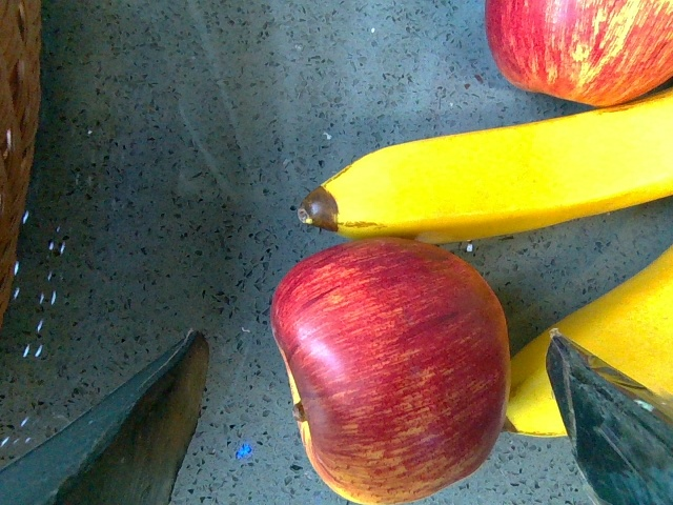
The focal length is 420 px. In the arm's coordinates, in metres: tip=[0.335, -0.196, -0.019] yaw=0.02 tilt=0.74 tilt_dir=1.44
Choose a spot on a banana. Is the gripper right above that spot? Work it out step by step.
Banana: pixel (510, 179)
Where the gripper would land: (372, 346)
Gap right in the image ≈ 0.053 m
Gap up in the image ≈ 0.056 m
Image right, in the arm's axes = (cos(yaw), sin(yaw)) = (cos(0.02), sin(0.02)) = (1.000, 0.020)
Image up, in the arm's axes = (-sin(yaw), cos(yaw)) = (-0.020, 1.000)
Move = gap right × image right + gap up × image up = 0.053 × (1.000, 0.020) + 0.056 × (-0.020, 1.000) = (0.052, 0.057) m
New position = tip + move = (0.335, -0.196) + (0.052, 0.057) = (0.387, -0.139) m
Length of the move = √(0.052² + 0.057²) = 0.077 m
Lined up (within 0.02 m)? 0.077 ≥ 0.02, so no
